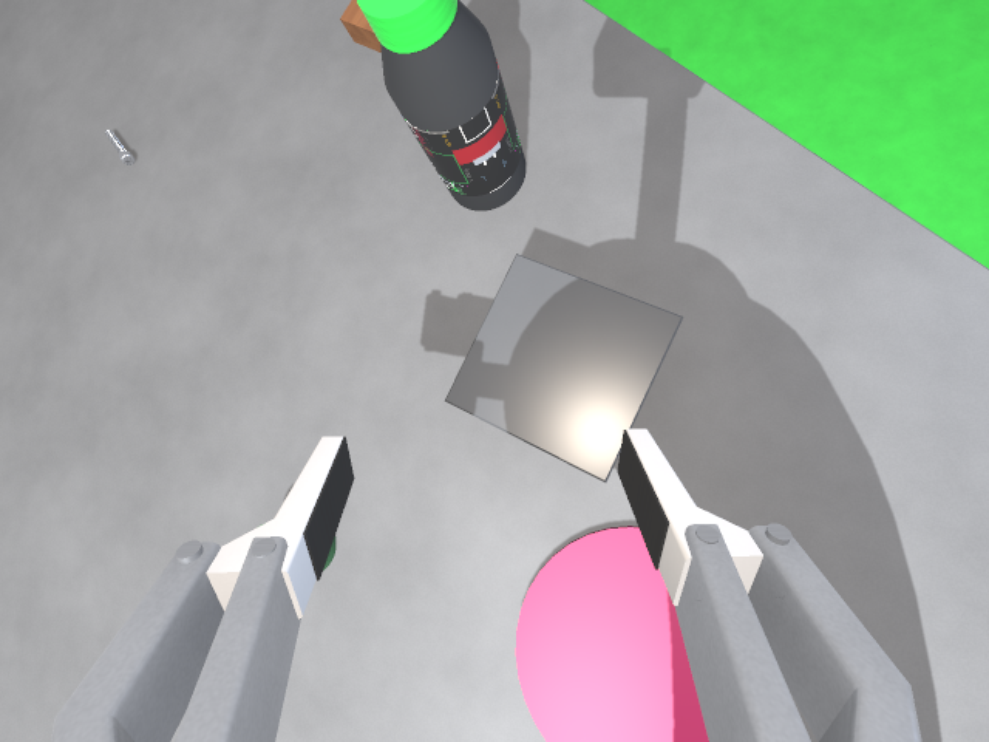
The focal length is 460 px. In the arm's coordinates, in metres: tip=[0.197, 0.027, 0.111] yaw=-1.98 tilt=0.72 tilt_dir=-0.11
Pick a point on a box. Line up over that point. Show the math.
Box: at (563, 364)
Where the gripper would land if lowered straight down: (531, 452)
Offset right in the image ≈ 0.021 m
Offset up in the image ≈ 0.033 m
Image right, in the arm's axes = (cos(yaw), sin(yaw)) = (cos(-1.98), sin(-1.98)) = (-0.398, -0.917)
Image up, in the arm's axes = (-sin(yaw), cos(yaw)) = (0.917, -0.398)
Move = offset right × image right + offset up × image up = 0.021 × (-0.398, -0.917) + 0.033 × (0.917, -0.398) = (0.022, -0.032) m
Goal = tip + move = (0.197, 0.027) + (0.022, -0.032) = (0.219, -0.005) m
Distance to move = √(0.022² + (-0.032)²) = 0.039 m
Already lined up (within 0.02 m)? 0.039 ≥ 0.02, so no
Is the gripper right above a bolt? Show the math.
Bolt: at (121, 149)
Where the gripper would land if lowered straight down: (531, 452)
Offset right in the image ≈ -0.268 m
Offset up in the image ≈ 0.208 m
Image right, in the arm's axes = (cos(yaw), sin(yaw)) = (cos(-1.98), sin(-1.98)) = (-0.398, -0.917)
Image up, in the arm's axes = (-sin(yaw), cos(yaw)) = (0.917, -0.398)
Move = offset right × image right + offset up × image up = -0.268 × (-0.398, -0.917) + 0.208 × (0.917, -0.398) = (0.297, 0.163) m
Goal = tip + move = (0.197, 0.027) + (0.297, 0.163) = (0.494, 0.190) m
Distance to move = √(0.297² + 0.163²) = 0.339 m
Lined up (within 0.02 m)? 0.339 ≥ 0.02, so no
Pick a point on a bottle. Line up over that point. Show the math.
Bottle: at (450, 96)
Where the gripper would land if lowered straight down: (531, 452)
Offset right in the image ≈ -0.012 m
Offset up in the image ≈ 0.128 m
Image right, in the arm's axes = (cos(yaw), sin(yaw)) = (cos(-1.98), sin(-1.98)) = (-0.398, -0.917)
Image up, in the arm's axes = (-sin(yaw), cos(yaw)) = (0.917, -0.398)
Move = offset right × image right + offset up × image up = -0.012 × (-0.398, -0.917) + 0.128 × (0.917, -0.398) = (0.122, -0.040) m
Goal = tip + move = (0.197, 0.027) + (0.122, -0.040) = (0.319, -0.013) m
Distance to move = √(0.122² + (-0.040)²) = 0.128 m
Already lined up (within 0.02 m)? 0.128 ≥ 0.02, so no
